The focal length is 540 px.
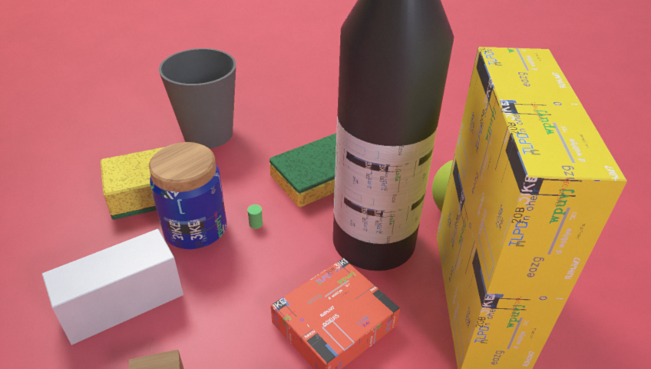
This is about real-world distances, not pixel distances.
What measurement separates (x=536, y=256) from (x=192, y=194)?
30.6cm

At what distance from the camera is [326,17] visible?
0.992 m

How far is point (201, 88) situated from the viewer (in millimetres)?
612

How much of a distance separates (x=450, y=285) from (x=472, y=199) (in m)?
0.106

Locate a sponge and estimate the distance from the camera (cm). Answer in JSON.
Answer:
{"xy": [306, 171], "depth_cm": 60.9}

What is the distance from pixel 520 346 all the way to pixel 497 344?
0.018 meters

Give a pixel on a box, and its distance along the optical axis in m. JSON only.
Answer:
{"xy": [113, 285], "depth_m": 0.453}

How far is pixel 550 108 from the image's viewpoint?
36.1 centimetres

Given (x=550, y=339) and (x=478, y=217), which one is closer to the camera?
(x=478, y=217)

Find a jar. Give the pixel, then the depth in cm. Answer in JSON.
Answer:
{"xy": [188, 195], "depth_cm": 50.1}

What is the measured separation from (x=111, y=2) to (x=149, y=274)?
748 millimetres

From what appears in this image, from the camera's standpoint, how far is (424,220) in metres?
0.591

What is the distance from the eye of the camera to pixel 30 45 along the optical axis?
0.887m

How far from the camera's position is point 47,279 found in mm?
452

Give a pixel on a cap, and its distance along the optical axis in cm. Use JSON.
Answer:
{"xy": [255, 216], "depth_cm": 56.4}

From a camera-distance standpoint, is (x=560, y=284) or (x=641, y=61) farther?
(x=641, y=61)

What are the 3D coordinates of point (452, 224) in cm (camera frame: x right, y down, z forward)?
(11.8, 3.7, 49.6)

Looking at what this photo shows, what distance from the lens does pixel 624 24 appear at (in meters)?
0.991

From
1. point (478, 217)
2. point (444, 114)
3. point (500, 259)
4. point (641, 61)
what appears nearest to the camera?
point (500, 259)

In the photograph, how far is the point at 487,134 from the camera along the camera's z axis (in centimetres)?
39.1

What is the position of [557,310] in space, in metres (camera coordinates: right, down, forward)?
(0.168, 0.091, 0.387)
